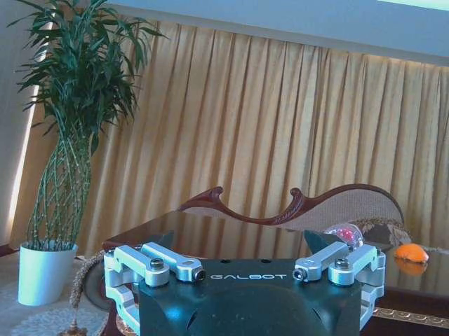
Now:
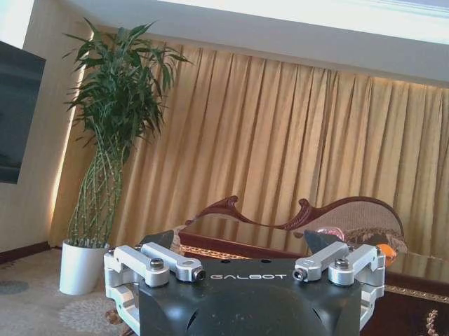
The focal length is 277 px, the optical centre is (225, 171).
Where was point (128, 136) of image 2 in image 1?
[94, 121]
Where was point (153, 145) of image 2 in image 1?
[127, 132]
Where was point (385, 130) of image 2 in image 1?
[381, 112]
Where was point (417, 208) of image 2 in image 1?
[414, 196]
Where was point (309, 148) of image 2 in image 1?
[300, 133]
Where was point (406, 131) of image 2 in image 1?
[403, 113]
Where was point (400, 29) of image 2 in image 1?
out of view
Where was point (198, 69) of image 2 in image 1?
[177, 48]
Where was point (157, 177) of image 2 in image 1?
[134, 168]
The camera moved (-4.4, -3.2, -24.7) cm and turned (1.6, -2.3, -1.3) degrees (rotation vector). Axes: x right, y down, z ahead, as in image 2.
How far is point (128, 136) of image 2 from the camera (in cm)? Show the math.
In image 1: (94, 121)
Lens distortion: small
Without the rotation = (94, 121) rotated by (-1.6, 2.3, 1.3) degrees = (109, 127)
Shift in x = 109 − 128 = -19 px
Pixels from centre = 109 − 225 = -116 px
Depth = (focal length × move right − pixels from centre × move ahead) / shift = (277 × (-4.4) − (-116) × (-24.7)) / (-19) = (-1218.8 − 2865.2) / (-19) = -4084 / (-19) = 214.9 cm
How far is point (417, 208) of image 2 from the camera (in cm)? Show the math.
In image 1: (414, 196)
Lens distortion: small
Without the rotation = (414, 196) rotated by (-1.6, 2.3, 1.3) degrees = (431, 209)
Shift in x = 431 − 417 = 14 px
Pixels from centre = 431 − 225 = 206 px
Depth = (focal length × move right − pixels from centre × move ahead) / shift = (277 × (-4.4) − 206 × (-24.7)) / 14 = (-1218.8 − (-5088.2)) / 14 = 3869.4 / 14 = 276.4 cm
